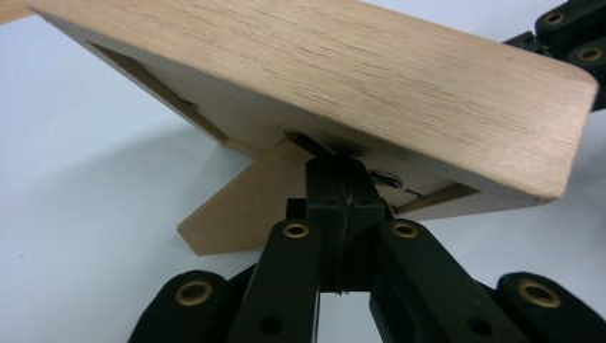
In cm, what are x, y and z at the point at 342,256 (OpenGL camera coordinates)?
(0.9, -2.1, -7.5)

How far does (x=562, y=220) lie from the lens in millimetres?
174

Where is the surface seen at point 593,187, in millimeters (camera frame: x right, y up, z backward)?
(177, -10, -187)

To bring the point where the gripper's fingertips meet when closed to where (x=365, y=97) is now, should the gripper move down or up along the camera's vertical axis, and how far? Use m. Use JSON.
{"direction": "up", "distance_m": 0.021}

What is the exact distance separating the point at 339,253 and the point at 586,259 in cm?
16.8

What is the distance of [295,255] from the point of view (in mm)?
61

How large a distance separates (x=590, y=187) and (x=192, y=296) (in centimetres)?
23.5

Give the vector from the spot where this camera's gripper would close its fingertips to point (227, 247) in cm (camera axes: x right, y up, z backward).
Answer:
(-4.6, -2.9, -3.5)

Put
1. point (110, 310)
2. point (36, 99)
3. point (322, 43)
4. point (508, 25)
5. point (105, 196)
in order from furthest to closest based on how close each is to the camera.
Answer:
point (508, 25)
point (36, 99)
point (105, 196)
point (110, 310)
point (322, 43)

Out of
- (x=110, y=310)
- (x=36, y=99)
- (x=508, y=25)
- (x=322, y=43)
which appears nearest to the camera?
(x=322, y=43)

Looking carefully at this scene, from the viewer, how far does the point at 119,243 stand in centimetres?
15.7

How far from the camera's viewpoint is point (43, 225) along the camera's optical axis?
160 mm

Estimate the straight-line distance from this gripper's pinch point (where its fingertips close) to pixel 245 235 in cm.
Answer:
5.0

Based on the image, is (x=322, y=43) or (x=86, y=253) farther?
(x=86, y=253)

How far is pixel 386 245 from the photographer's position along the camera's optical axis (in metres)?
0.07

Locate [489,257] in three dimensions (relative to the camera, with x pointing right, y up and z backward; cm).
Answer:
(9.7, -4.5, -16.1)

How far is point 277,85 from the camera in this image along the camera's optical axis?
0.06 meters

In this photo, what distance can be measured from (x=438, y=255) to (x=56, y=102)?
245mm

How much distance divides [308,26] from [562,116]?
60mm

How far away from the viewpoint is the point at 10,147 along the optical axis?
7.22 inches

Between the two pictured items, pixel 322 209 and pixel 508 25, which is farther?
pixel 508 25

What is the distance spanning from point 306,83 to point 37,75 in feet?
0.81

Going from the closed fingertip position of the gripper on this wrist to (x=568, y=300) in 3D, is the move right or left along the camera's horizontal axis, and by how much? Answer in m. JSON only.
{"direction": "right", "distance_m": 0.035}

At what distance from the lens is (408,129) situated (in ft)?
0.18

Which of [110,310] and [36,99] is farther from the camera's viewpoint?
[36,99]

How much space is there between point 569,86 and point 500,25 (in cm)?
25.4

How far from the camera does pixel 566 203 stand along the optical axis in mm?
180
